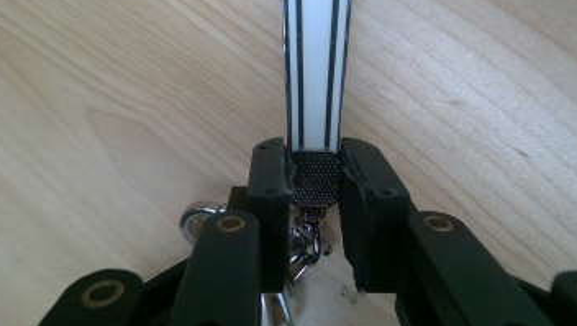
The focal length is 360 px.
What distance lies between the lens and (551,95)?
0.107 m

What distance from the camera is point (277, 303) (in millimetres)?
129

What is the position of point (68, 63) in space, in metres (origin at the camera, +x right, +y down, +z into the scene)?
(-0.085, -0.038, 0.134)

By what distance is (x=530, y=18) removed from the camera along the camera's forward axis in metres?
0.106

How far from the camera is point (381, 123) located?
0.117 meters

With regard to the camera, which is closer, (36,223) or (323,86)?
(323,86)

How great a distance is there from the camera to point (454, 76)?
111 mm

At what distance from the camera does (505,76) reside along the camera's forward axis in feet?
0.357

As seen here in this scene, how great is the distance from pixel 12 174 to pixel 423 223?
158 mm

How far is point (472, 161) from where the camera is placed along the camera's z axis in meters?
0.113

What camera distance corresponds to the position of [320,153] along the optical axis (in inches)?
3.68

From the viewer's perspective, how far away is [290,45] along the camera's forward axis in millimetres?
82

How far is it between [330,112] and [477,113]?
5.4 centimetres

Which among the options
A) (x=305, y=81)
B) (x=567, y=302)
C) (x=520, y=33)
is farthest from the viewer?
(x=520, y=33)

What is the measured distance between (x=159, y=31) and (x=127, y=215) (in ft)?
0.230

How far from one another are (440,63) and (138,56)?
0.343 ft

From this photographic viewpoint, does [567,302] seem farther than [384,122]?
No

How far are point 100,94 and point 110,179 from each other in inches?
1.29

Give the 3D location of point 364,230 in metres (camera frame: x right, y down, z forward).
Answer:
(0.016, 0.014, 0.078)

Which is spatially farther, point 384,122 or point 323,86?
point 384,122

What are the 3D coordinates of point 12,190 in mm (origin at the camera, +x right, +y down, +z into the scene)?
(-114, 11, 145)

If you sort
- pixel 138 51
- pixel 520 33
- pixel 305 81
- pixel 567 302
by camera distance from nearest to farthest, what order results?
pixel 567 302
pixel 305 81
pixel 520 33
pixel 138 51

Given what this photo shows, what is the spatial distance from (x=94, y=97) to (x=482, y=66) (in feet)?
0.448
